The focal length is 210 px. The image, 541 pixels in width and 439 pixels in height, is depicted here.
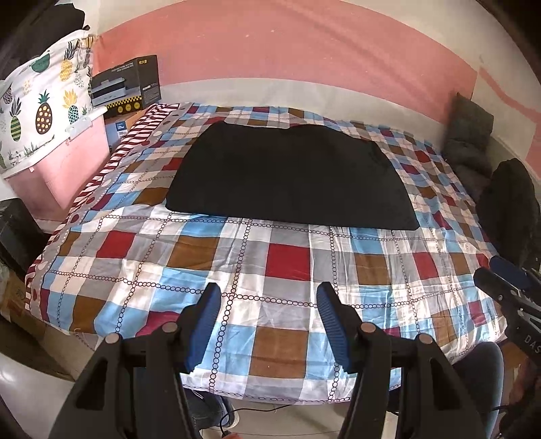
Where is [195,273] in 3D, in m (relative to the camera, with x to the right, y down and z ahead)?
(-0.109, 0.063, 0.297)

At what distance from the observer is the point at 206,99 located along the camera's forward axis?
791 millimetres

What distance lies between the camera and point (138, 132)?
24.10 inches

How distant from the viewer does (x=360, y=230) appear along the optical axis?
1.329 ft

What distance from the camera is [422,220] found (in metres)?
0.454

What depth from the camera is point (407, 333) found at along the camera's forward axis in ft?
0.820

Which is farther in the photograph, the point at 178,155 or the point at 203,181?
the point at 178,155

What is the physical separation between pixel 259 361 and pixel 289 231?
0.767 ft

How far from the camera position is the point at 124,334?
0.212 m

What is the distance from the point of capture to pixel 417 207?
493mm

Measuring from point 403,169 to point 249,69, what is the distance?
0.754 m

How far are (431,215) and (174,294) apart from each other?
0.663 meters

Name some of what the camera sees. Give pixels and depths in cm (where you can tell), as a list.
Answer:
- large black garment (287, 175): 40.6 cm
- dark cardboard carton (130, 86): 57.2 cm
- pink-and-white painted wall (287, 47)
- pale pink plastic storage box (64, 165)

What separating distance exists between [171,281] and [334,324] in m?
0.264

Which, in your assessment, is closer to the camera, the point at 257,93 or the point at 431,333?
the point at 431,333

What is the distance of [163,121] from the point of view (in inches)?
26.20

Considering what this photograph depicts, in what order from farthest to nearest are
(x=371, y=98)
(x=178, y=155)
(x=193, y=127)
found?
(x=371, y=98) → (x=193, y=127) → (x=178, y=155)

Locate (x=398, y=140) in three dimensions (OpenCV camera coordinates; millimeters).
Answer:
(626, -440, 780)
